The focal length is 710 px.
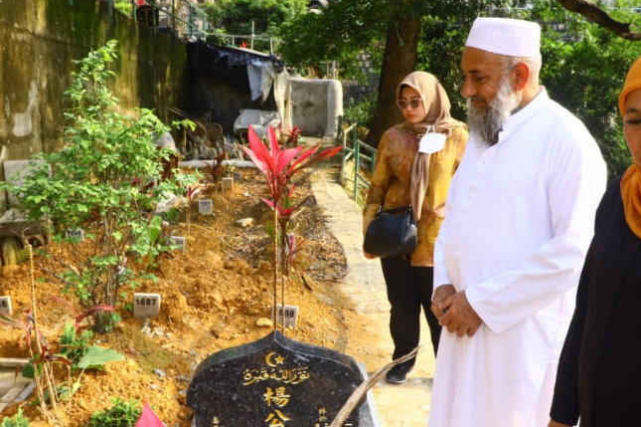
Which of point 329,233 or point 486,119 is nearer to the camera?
point 486,119

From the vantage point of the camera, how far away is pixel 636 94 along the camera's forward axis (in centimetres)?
147

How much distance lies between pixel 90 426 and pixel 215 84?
12.8m

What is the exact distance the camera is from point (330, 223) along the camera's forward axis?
7.92 metres

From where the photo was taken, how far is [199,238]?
21.5 ft

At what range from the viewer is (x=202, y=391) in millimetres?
2398

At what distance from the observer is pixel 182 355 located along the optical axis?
4.03 m

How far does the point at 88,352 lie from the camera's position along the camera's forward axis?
3.42 meters

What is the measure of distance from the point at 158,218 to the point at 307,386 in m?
2.44

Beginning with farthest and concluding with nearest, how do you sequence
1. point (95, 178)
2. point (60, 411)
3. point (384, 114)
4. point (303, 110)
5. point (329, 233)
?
1. point (303, 110)
2. point (384, 114)
3. point (329, 233)
4. point (95, 178)
5. point (60, 411)

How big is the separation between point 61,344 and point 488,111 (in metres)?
2.32

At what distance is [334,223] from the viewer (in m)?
7.93

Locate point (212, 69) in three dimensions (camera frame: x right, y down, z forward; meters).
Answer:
(-2.31, -3.05, 15.19)

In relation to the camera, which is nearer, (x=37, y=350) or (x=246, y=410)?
(x=246, y=410)

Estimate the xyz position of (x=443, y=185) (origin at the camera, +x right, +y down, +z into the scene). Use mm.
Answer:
(609, -135, 3538)

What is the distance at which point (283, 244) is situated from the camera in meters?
5.66

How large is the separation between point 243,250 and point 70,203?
2766 millimetres

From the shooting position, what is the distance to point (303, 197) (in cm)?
893

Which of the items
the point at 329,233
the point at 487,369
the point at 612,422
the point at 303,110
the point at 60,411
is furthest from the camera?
the point at 303,110

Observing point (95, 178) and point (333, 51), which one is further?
point (333, 51)

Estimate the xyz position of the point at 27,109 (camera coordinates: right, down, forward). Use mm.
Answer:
(-2648, -929, 6368)

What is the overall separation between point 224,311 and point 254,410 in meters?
2.50

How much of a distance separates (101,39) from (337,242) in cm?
420
